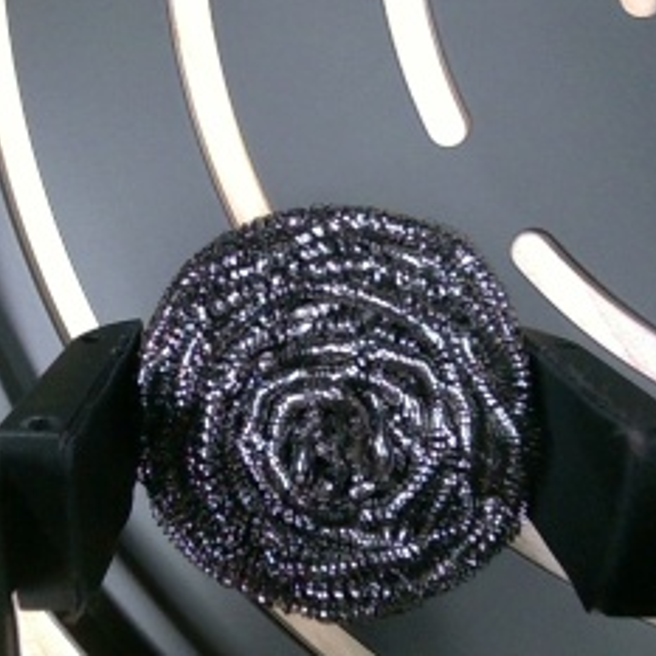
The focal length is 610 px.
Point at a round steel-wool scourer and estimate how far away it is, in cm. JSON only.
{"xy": [339, 437], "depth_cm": 6.7}
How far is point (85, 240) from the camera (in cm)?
12.2
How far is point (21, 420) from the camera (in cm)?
6.4
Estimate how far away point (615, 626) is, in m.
0.10
